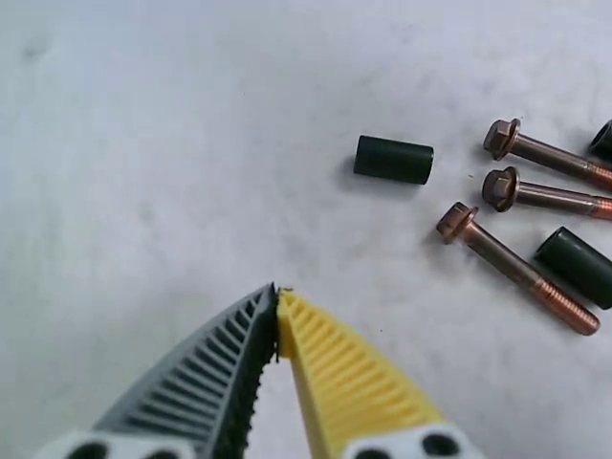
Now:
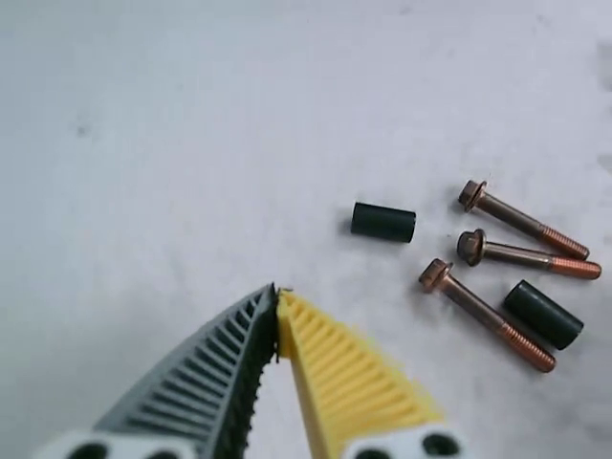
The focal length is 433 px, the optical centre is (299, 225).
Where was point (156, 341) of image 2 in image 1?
[124, 303]
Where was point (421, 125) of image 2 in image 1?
[440, 43]
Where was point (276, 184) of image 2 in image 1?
[266, 116]
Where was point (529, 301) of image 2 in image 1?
[569, 252]
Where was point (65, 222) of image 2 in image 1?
[15, 164]
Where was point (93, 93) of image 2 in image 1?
[46, 10]
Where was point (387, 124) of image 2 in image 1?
[400, 42]
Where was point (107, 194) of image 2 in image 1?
[64, 131]
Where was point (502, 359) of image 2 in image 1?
[534, 319]
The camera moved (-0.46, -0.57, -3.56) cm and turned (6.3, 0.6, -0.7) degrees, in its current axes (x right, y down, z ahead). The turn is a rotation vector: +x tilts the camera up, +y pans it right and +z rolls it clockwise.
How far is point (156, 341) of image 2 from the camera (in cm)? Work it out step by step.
Match in image 1: (124, 303)
Lens distortion: small
Corrected for the turn = (124, 303) rotated by (-6.3, -0.6, 0.7) degrees = (113, 352)
Shift in x = 113 - 156 = -43 px
Pixels from centre = 113 - 299 = -186 px
Depth = (focal length · move right - pixels from centre · move ahead) / shift = (433 · (-0.46) - (-186) · (-3.56)) / (-43) = (-199.18 - 662.16) / (-43) = -861.34 / (-43) = 20.0 cm
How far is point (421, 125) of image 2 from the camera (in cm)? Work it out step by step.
Match in image 1: (440, 43)
Lens distortion: small
Corrected for the turn = (440, 43) rotated by (-6.3, -0.6, 0.7) degrees = (432, 99)
Shift in y = 99 - 125 = -26 px
Pixels from centre = 99 - 225 = -126 px
Depth = (focal length · move down - pixels from centre · move ahead) / shift = (433 · (-0.57) - (-126) · (-3.56)) / (-26) = (-246.81 - 448.56) / (-26) = -695.37 / (-26) = 26.7 cm
